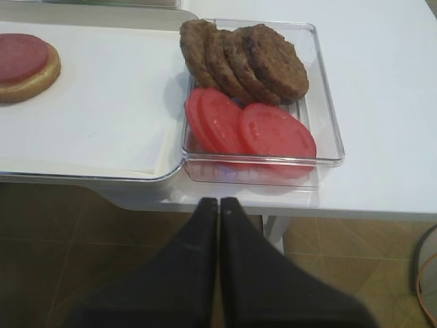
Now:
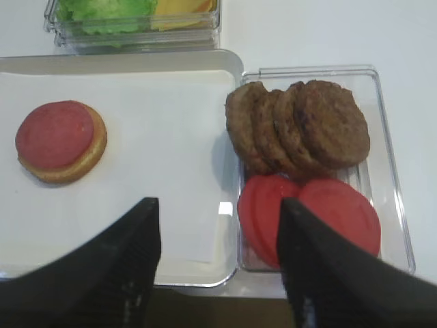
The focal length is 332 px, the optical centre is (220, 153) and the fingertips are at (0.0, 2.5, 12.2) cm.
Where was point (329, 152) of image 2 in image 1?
[271, 72]
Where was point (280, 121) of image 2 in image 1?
[230, 45]
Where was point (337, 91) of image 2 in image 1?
[281, 40]
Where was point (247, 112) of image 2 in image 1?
[200, 37]
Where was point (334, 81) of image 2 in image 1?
[278, 32]
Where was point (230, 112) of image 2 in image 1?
[184, 30]
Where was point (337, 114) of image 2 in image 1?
[280, 55]
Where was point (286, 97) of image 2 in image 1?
[236, 31]
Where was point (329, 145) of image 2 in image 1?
[272, 67]
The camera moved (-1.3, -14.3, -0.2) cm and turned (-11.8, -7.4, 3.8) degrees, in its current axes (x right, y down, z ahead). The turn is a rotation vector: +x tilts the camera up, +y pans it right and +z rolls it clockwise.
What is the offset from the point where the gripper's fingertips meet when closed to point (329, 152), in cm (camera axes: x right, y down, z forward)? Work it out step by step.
Same point in image 1: (271, 72)
Lens distortion: small
With the camera's turn undone = (271, 72) rotated by (11.8, 7.4, -3.8) degrees = (313, -14)
Shift in y = -14 - 152 = -166 px
Pixels from centre = -14 - 153 = -167 px
Depth = (focal length · move down - pixels from centre · move ahead) / shift = (332 · (-14.3) - (-167) · (-0.2)) / (-166) = (-4747.6 - 33.4) / (-166) = -4781 / (-166) = 28.8 cm
Right of the camera = (x - centre x) · depth / focal length = (329 - 220) · 28.8 / 332 = 9.5 cm
Down from the camera = (y - centre y) · depth / focal length = (152 - 153) · 28.8 / 332 = -0.1 cm
From the fingertips = (right, down, depth) - fingertips = (9.5, -0.1, 28.8) - (0.0, 2.5, 12.2) = (9.5, -2.6, 16.6) cm
If I closed now, would that point be between the fingertips? no
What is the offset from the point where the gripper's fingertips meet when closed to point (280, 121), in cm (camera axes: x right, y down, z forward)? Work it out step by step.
Same point in image 1: (230, 45)
Lens distortion: small
With the camera's turn undone = (230, 45) rotated by (11.8, 7.4, -3.8) degrees = (266, -41)
Shift in y = -41 - 121 = -162 px
Pixels from centre = -41 - 153 = -194 px
Depth = (focal length · move down - pixels from centre · move ahead) / shift = (332 · (-14.3) - (-194) · (-0.2)) / (-162) = (-4747.6 - 38.8) / (-162) = -4786.4 / (-162) = 29.5 cm
Right of the camera = (x - centre x) · depth / focal length = (280 - 220) · 29.5 / 332 = 5.3 cm
Down from the camera = (y - centre y) · depth / focal length = (121 - 153) · 29.5 / 332 = -2.8 cm
From the fingertips = (right, down, depth) - fingertips = (5.3, -2.8, 29.5) - (0.0, 2.5, 12.2) = (5.3, -5.3, 17.3) cm
If I closed now, would that point be between the fingertips? no
